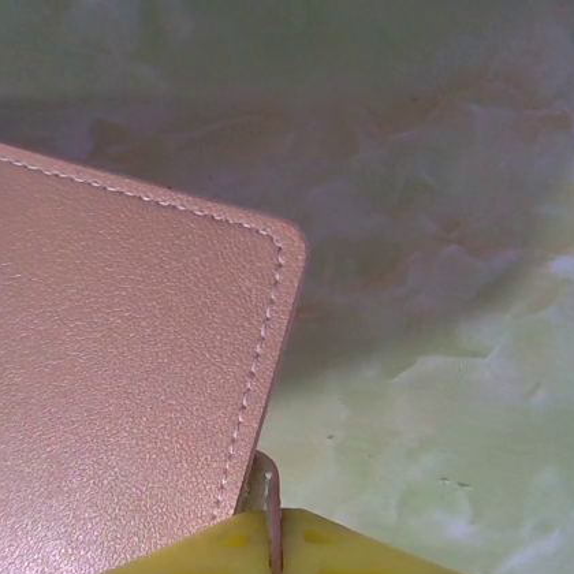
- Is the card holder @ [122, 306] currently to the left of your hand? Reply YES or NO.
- YES
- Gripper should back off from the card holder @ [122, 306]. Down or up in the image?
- Down
